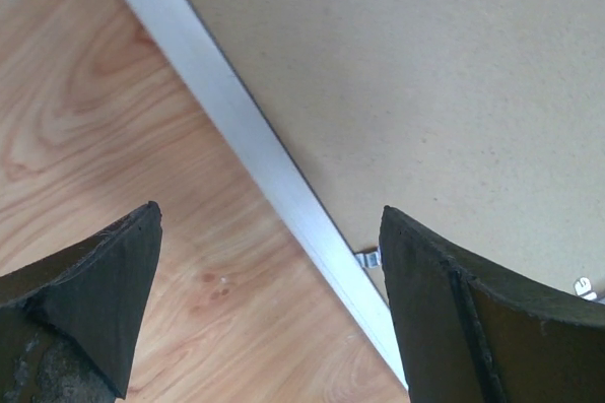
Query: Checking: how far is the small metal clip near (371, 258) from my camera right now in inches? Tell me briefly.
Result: Depth: 7.9 inches.
